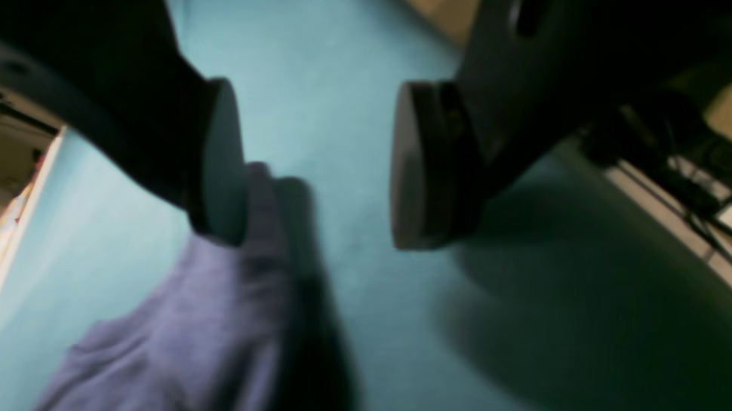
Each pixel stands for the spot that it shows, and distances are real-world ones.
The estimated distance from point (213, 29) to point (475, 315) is thirty-eight centimetres.
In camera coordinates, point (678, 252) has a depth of ten centimetres.
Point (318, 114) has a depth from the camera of twenty centimetres.
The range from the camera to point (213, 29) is thirty-eight centimetres.
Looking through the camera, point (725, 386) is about eight centimetres away.
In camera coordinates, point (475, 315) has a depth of twelve centimetres.
